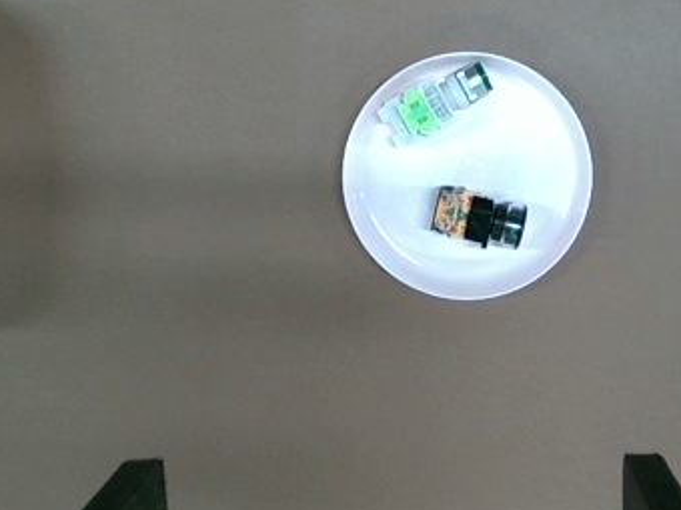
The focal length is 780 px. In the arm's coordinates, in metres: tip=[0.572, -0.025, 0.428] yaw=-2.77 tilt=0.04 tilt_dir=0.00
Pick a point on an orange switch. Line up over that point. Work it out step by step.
Orange switch: pixel (477, 219)
Going straight down, the gripper lands at: (447, 216)
Error right in the picture ≈ 0.022 m
Error up in the picture ≈ -0.001 m
Picture right, in the arm's axes = (cos(yaw), sin(yaw)) = (cos(-2.77), sin(-2.77)) = (-0.932, -0.363)
Picture up, in the arm's axes = (-sin(yaw), cos(yaw)) = (0.363, -0.932)
Move = error right * picture right + error up * picture up = 0.022 * (-0.932, -0.363) + (-0.001) * (0.363, -0.932) = (-0.021, -0.007) m
Goal = tip + move = (0.572, -0.025) + (-0.021, -0.007) = (0.551, -0.032) m
Length of the move = sqrt((-0.021)^2 + (-0.007)^2) = 0.022 m
Lined up to begin with (within 0.02 m)? 0.022 >= 0.02, so no
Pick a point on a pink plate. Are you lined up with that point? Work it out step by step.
Pink plate: pixel (399, 239)
Going straight down, the gripper lands at: (447, 216)
Error right in the picture ≈ -0.037 m
Error up in the picture ≈ -0.020 m
Picture right, in the arm's axes = (cos(yaw), sin(yaw)) = (cos(-2.77), sin(-2.77)) = (-0.932, -0.363)
Picture up, in the arm's axes = (-sin(yaw), cos(yaw)) = (0.363, -0.932)
Move = error right * picture right + error up * picture up = -0.037 * (-0.932, -0.363) + (-0.020) * (0.363, -0.932) = (0.027, 0.032) m
Goal = tip + move = (0.572, -0.025) + (0.027, 0.032) = (0.599, 0.007) m
Length of the move = sqrt(0.027^2 + 0.032^2) = 0.042 m
Lined up (within 0.02 m)? 0.042 >= 0.02, so no
